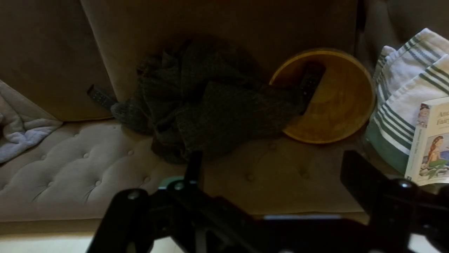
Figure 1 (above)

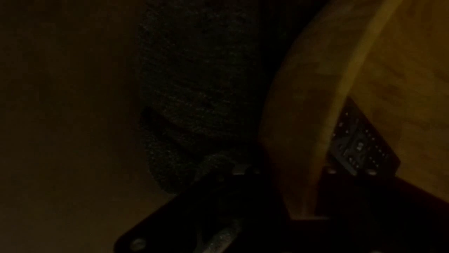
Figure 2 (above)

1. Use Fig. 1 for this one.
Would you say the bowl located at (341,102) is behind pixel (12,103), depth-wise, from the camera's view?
No.
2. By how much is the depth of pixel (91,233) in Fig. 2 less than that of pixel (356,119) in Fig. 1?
41.3 centimeters.
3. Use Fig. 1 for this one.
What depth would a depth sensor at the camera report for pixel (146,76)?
69.4 centimeters.
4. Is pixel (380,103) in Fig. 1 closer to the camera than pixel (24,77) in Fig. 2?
No.
